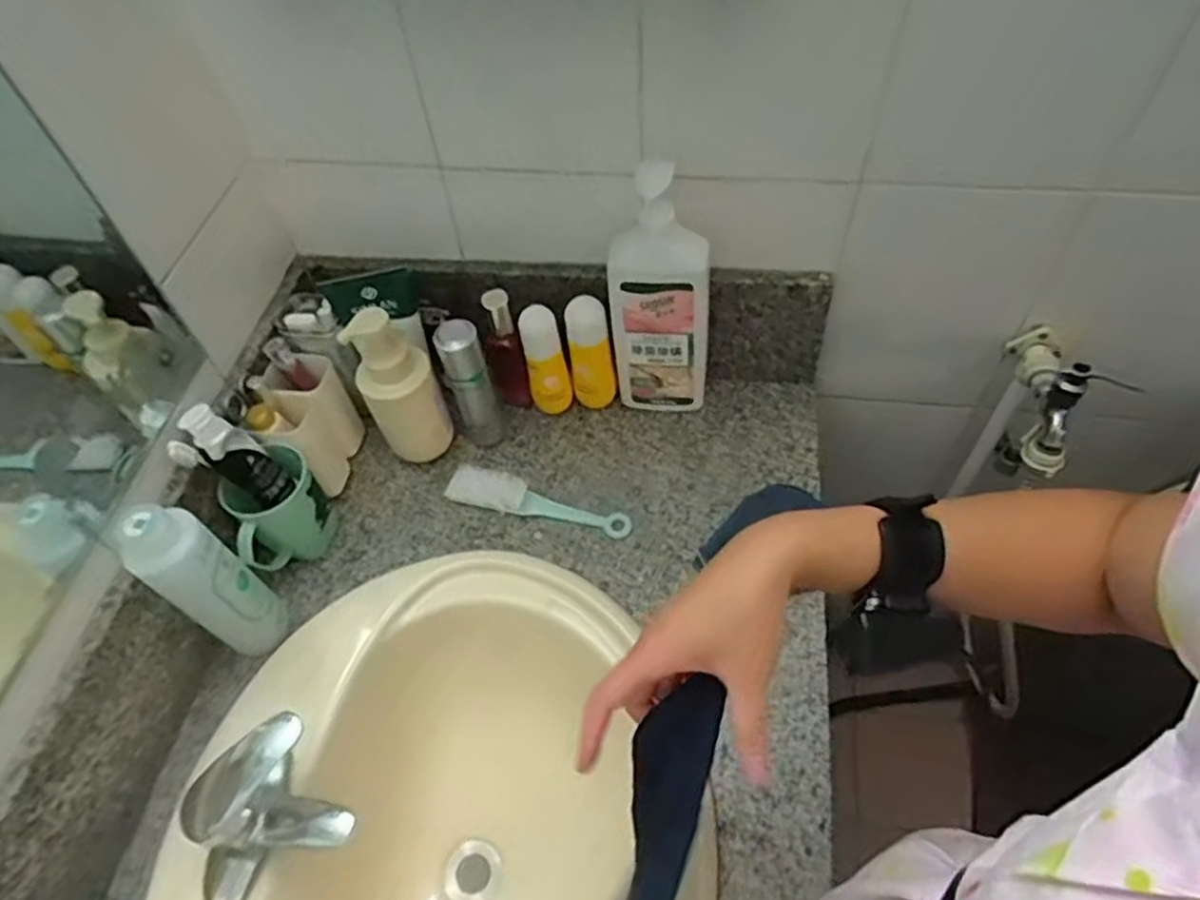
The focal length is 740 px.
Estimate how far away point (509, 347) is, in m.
0.791
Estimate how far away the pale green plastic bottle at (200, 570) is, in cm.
64.4
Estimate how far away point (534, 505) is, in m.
0.763
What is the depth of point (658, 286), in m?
0.718
